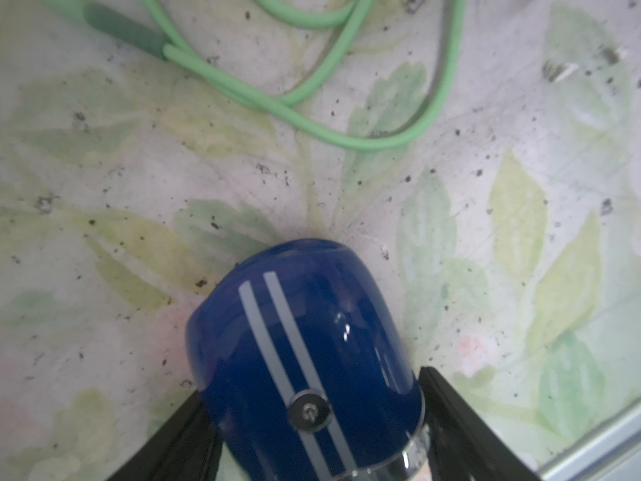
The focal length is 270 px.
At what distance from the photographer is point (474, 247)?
0.312 ft

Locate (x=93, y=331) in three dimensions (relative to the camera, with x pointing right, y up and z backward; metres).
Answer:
(-0.075, -0.028, -0.092)

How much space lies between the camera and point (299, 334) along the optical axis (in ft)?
0.217

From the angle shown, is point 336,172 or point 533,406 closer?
point 336,172

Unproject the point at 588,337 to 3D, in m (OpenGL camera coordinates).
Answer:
(0.107, -0.036, -0.106)

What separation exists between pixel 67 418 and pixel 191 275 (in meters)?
0.065

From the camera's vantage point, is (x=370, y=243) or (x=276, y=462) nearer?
(x=276, y=462)

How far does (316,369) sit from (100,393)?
0.082 meters

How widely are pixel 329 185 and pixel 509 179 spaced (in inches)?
2.48

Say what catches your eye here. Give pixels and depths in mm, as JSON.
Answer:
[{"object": "electric shaver", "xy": [304, 358], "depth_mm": 66}]

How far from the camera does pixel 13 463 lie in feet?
0.322

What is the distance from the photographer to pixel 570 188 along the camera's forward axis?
0.094m

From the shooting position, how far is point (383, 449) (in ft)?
0.229

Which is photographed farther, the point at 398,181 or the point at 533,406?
the point at 533,406

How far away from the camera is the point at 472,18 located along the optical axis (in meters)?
0.081

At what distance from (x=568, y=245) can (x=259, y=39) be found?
0.412 ft

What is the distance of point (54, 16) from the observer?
0.246 feet

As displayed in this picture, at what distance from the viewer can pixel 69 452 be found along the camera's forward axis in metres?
0.099
